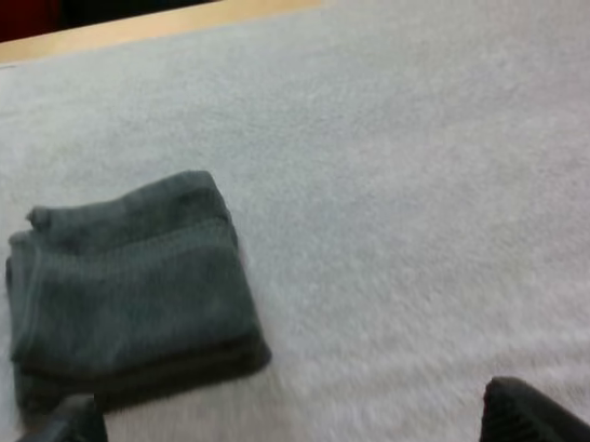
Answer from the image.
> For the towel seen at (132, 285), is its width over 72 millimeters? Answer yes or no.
Yes
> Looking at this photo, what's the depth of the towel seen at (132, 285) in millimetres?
420
